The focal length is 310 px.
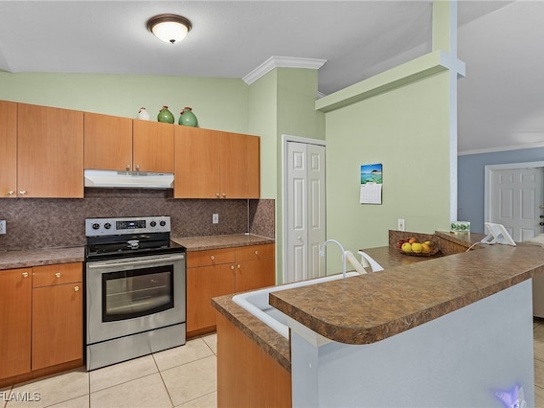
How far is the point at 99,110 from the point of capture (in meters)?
3.17

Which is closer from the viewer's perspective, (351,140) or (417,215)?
(417,215)

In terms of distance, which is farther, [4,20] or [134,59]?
[134,59]

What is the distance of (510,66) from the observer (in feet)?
12.1

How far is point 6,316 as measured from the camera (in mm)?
2270

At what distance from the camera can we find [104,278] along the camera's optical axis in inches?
101

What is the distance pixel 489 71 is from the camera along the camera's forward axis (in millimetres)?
3858

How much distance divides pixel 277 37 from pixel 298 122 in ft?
3.12

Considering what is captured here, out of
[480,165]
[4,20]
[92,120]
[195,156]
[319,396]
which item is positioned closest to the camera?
[319,396]

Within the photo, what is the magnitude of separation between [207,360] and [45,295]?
1.35 meters

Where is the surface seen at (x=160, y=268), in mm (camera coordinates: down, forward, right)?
(576, 2805, -992)

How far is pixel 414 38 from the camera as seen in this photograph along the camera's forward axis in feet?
9.87

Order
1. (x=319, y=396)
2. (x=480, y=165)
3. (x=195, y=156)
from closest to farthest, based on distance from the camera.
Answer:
(x=319, y=396), (x=195, y=156), (x=480, y=165)

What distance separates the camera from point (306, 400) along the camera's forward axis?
0.78 meters

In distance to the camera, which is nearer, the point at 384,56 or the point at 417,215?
the point at 417,215

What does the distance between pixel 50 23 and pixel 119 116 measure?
3.14 ft

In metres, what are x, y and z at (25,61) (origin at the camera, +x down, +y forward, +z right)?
(-1.23, 2.74, -2.12)

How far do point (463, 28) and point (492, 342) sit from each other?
302 cm

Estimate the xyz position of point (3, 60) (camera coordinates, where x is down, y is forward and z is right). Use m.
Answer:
(-1.21, 2.69, -2.26)

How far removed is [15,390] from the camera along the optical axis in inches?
90.5

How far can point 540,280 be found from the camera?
324 cm

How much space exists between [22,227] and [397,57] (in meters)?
4.06

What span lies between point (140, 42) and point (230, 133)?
3.95ft
